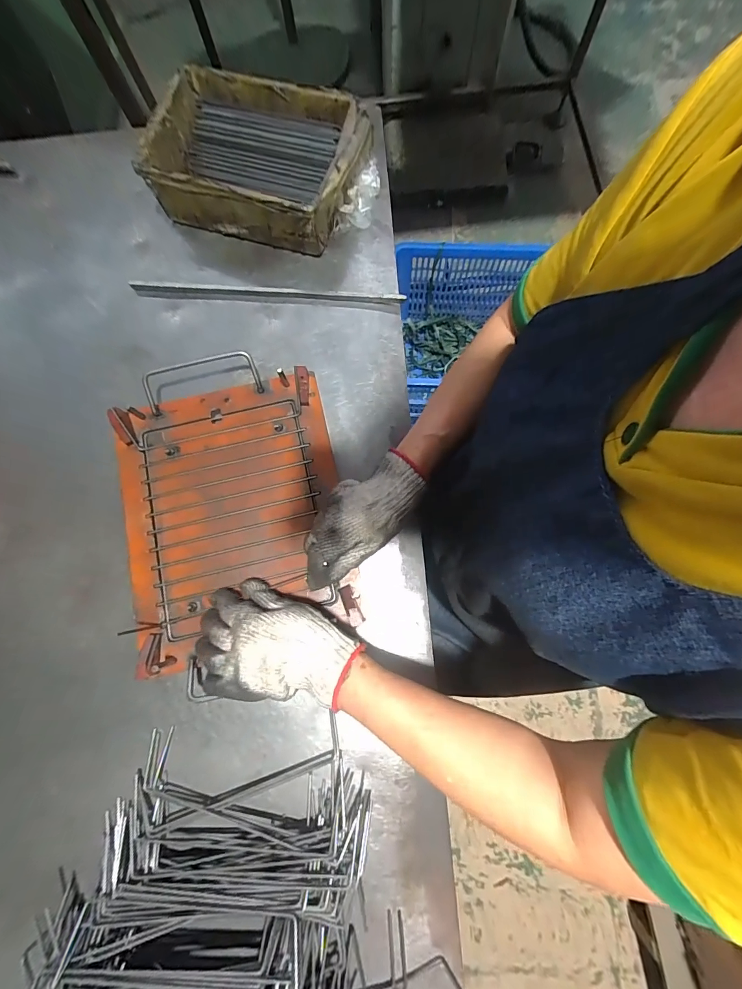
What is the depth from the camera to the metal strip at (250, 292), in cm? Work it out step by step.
Edges: (131, 289), (406, 299)
True size across the line of sight: about 36.4 cm
Apparent size = sqrt((406 - 131)^2 + (299 - 289)^2) = 275 px
Focal length: about 380 px
Distance = focal length * true size / apparent size = 380 * 36.4 / 275 = 50.3 cm
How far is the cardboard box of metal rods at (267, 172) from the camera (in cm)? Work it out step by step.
Edges: (146, 129), (354, 181)
True size across the line of sight: about 28.5 cm
Apparent size = sqrt((354 - 146)^2 + (181 - 129)^2) = 214 px
Distance = focal length * true size / apparent size = 380 * 28.5 / 214 = 50.6 cm
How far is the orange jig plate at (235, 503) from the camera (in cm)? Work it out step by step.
Edges: (180, 398), (180, 672)
True size across the line of sight: about 31.2 cm
Apparent size = 672 - 398 = 274 px
Distance = focal length * true size / apparent size = 380 * 31.2 / 274 = 43.3 cm
